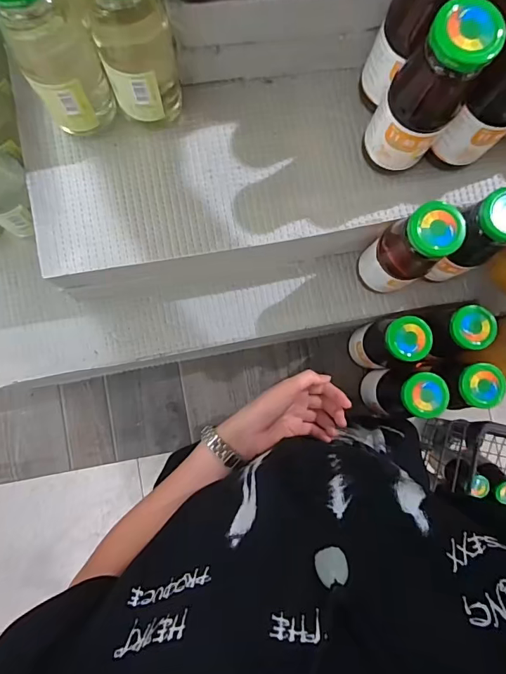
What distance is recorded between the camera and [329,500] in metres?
0.35

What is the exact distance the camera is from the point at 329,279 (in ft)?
1.79

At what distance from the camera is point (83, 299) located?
523mm

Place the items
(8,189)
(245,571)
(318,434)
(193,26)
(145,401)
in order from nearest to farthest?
(245,571)
(193,26)
(8,189)
(318,434)
(145,401)

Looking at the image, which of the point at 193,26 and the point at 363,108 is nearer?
the point at 193,26

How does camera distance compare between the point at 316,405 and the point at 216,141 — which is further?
the point at 316,405

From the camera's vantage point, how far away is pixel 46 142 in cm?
43.9

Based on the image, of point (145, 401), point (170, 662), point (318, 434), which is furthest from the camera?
point (145, 401)

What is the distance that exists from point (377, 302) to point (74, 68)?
396 millimetres

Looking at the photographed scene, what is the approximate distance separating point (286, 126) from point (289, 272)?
0.543ft

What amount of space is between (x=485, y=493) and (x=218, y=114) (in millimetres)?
828

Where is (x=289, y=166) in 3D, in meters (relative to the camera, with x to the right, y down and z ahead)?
(0.038, -0.177, 0.451)

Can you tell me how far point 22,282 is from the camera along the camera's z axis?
0.52 m

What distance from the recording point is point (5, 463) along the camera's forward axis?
23.60 inches

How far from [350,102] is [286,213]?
0.444 ft

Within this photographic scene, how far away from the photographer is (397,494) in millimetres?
306

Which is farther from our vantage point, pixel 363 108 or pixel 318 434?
pixel 318 434

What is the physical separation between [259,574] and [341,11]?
18.22 inches

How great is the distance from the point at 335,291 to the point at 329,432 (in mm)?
173

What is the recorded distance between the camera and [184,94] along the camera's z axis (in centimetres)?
44.9

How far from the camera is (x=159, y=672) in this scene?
23.8 cm

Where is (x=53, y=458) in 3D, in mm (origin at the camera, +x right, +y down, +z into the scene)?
(-275, 168, 600)

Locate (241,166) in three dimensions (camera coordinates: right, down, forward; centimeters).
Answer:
(-1.2, -17.6, 45.0)
